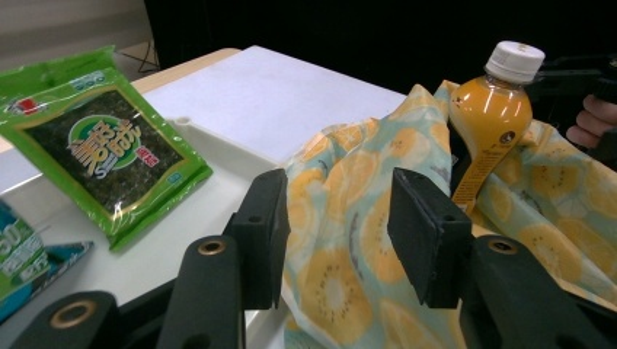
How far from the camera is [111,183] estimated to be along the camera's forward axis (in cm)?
25.1

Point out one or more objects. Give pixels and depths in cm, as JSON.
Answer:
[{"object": "bag", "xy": [349, 240], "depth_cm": 16.3}]

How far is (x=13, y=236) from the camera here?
0.581 ft

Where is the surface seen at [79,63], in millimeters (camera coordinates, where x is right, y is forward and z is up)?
(-195, 265, 94)

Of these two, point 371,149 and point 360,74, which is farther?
point 360,74

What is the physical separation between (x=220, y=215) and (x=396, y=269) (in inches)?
7.55

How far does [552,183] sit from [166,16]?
1421 mm

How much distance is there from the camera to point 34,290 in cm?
18.8

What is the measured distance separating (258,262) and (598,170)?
0.271 metres

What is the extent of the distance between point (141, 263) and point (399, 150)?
203mm

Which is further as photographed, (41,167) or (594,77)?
(594,77)

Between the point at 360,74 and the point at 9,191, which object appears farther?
the point at 360,74

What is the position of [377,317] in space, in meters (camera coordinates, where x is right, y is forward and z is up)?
(0.033, 0.149, -0.068)

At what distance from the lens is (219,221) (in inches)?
10.83

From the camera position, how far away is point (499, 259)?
2.58 inches

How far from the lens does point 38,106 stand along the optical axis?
239 mm

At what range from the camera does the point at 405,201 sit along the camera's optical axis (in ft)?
0.299

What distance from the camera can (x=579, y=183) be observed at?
0.238 m
